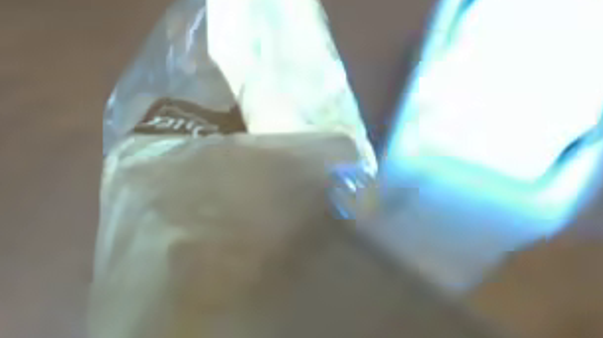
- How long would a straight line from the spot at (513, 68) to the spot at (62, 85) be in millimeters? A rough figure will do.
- 258 mm
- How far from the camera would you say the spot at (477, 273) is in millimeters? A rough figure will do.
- 340 mm
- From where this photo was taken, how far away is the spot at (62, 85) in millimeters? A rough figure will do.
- 383 mm
